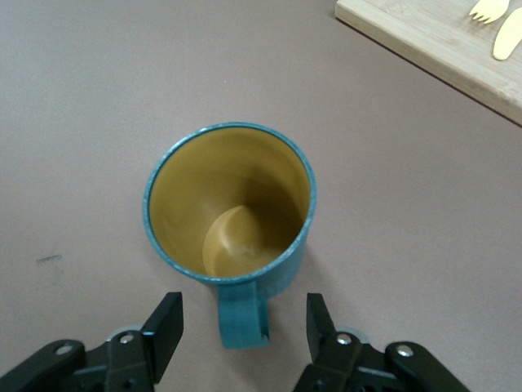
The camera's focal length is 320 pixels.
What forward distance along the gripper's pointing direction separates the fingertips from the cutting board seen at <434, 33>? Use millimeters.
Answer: 154 mm forward.
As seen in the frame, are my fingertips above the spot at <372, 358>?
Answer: Yes.
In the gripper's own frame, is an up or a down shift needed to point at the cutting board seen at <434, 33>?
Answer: You'd move up.
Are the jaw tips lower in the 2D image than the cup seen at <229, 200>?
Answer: Yes.
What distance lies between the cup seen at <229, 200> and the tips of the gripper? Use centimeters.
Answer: About 9.5 cm from the cup seen at <229, 200>.
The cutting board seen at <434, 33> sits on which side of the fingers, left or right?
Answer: Easy: right.
